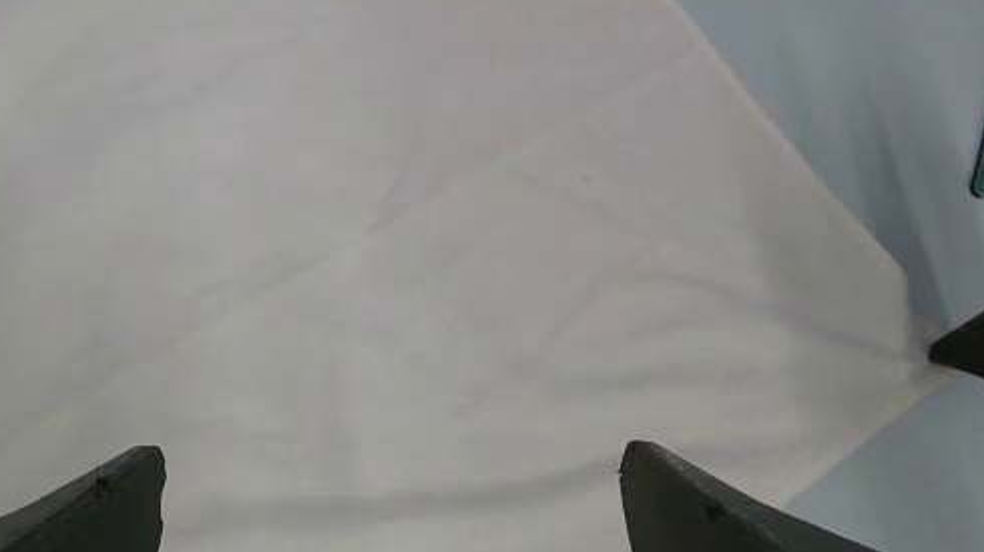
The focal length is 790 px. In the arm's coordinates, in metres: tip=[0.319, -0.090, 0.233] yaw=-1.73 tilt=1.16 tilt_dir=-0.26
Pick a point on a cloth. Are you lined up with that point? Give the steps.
Cloth: pixel (356, 193)
Spot straight below the gripper: (289, 533)
Gap right in the image ≈ 0.028 m
Gap up in the image ≈ 0.172 m
Image right, in the arm's axes = (cos(yaw), sin(yaw)) = (cos(-1.73), sin(-1.73)) = (-0.159, -0.987)
Image up, in the arm's axes = (-sin(yaw), cos(yaw)) = (0.987, -0.159)
Move = gap right × image right + gap up × image up = 0.028 × (-0.159, -0.987) + 0.172 × (0.987, -0.159) = (0.165, -0.055) m
Goal = tip + move = (0.319, -0.090) + (0.165, -0.055) = (0.484, -0.145) m
Distance to move = √(0.165² + (-0.055)²) = 0.174 m
Lined up (within 0.02 m)? 0.174 ≥ 0.02, so no
